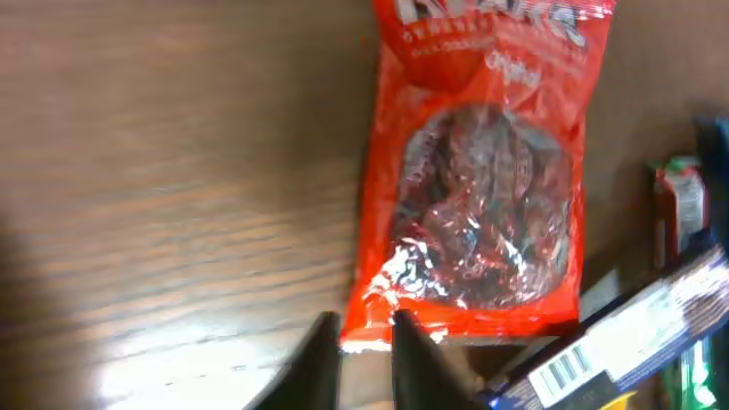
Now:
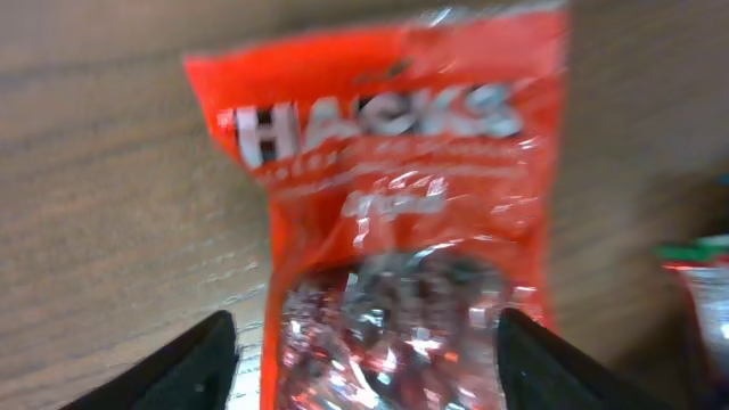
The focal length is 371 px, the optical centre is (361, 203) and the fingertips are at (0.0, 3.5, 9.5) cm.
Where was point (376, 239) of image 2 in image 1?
[499, 94]
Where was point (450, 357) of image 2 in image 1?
[527, 202]
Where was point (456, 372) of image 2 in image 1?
[528, 215]
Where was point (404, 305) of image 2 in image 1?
[502, 157]
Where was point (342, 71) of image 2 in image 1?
out of view
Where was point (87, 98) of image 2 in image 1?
out of view
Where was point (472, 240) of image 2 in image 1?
[548, 120]
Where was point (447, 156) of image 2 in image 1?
[548, 46]
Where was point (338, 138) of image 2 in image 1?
[480, 11]
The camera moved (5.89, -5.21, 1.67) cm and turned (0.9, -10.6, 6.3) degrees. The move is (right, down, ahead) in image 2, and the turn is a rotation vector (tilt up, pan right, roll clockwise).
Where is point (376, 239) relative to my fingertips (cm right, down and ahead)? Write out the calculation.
Match in image 1: (499, 94)
Lens distortion: small
Without the rotation = (499, 94) rotated by (-0.9, 10.6, -6.3) degrees = (569, 71)
Shift in x = 569 - 376 = 193 px
Pixels from centre = 569 - 361 = 208 px
Depth = (focal length · move right - pixels from centre · move ahead) / shift = (371 · 5.89 - 208 · 1.67) / 193 = (2185.19 - 347.36) / 193 = 1837.83 / 193 = 9.5 cm
Right of the camera = (x - centre x) · depth / focal length = (376 - 361) · 9.5 / 371 = 0.4 cm
Down from the camera = (y - centre y) · depth / focal length = (239 - 203) · 9.5 / 371 = 0.9 cm
Offset = (right, down, depth) - fingertips = (0.4, 0.9, 9.5) - (0.0, 3.5, 9.5) = (0.4, -2.6, 0.0) cm
Between the fingers? no
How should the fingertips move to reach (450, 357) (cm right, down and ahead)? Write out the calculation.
Match in image 1: (527, 202)
Lens distortion: small
Without the rotation = (527, 202) rotated by (-0.9, 10.6, -6.3) degrees = (617, 184)
Shift in y = 184 - 357 = -173 px
Pixels from centre = 184 - 203 = -19 px
Depth = (focal length · move down - pixels from centre · move ahead) / shift = (371 · (-5.21) - (-19) · 1.67) / (-173) = (-1932.91 - (-31.73)) / (-173) = -1901.18 / (-173) = 11.0 cm
Right of the camera = (x - centre x) · depth / focal length = (450 - 361) · 11.0 / 371 = 2.6 cm
Down from the camera = (y - centre y) · depth / focal length = (357 - 203) · 11.0 / 371 = 4.6 cm
Offset = (right, down, depth) - fingertips = (2.6, 4.6, 11.0) - (0.0, 3.5, 9.5) = (2.6, 1.1, 1.5) cm
Between the fingers? maybe
